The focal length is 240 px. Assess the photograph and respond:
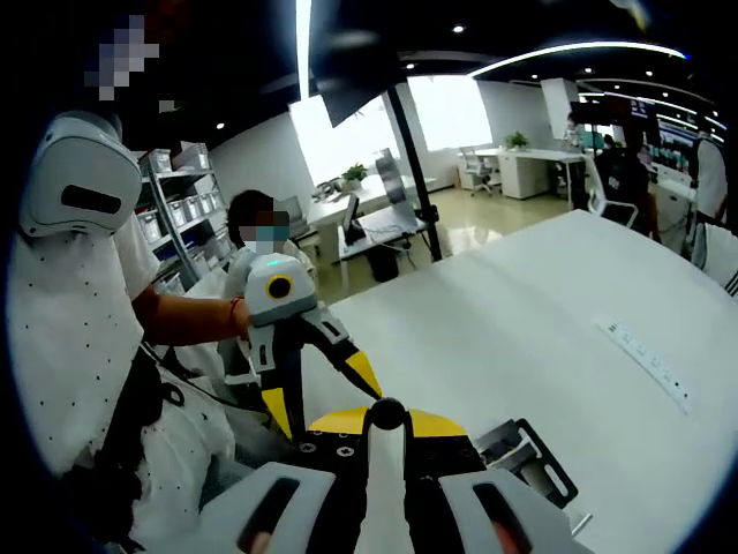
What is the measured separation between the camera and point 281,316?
9.69 inches

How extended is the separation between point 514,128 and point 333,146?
3846mm

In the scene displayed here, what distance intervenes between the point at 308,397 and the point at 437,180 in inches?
179.70

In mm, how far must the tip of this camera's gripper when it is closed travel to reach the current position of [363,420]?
39

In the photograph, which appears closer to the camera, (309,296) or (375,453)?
(309,296)

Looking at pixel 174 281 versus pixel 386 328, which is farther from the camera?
pixel 174 281

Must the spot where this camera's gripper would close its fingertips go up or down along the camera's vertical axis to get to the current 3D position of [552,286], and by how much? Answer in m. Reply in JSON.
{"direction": "up", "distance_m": 0.076}

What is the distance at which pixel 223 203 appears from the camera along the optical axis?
2.30 m

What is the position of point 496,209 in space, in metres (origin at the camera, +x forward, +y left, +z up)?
(2.976, -1.572, 1.153)

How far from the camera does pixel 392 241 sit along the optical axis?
689mm

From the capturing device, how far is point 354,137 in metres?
3.40

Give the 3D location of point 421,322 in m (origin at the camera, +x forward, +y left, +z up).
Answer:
(0.513, -0.083, -0.063)

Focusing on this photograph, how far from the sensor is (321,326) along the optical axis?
24.9 centimetres

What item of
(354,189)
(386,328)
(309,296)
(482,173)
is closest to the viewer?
(309,296)

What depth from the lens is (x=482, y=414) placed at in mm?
305

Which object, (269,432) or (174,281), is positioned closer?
(269,432)

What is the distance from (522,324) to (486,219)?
8.911 ft

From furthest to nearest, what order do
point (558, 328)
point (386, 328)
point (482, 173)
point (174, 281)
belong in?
point (482, 173)
point (174, 281)
point (386, 328)
point (558, 328)

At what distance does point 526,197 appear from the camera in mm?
3105

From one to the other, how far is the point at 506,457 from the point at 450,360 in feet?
0.71

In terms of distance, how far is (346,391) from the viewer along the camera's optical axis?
0.41 metres

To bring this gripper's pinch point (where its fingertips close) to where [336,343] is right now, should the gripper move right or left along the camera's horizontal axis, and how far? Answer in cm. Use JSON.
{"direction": "left", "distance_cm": 4.9}

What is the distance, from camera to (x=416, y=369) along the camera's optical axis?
414mm

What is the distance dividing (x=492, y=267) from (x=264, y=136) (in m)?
4.06

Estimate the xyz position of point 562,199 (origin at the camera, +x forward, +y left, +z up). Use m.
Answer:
(2.826, -2.780, 1.455)

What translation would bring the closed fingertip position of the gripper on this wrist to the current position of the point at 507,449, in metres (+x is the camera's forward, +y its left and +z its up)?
(0.083, -0.138, -0.116)

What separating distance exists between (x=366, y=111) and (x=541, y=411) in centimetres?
436.4
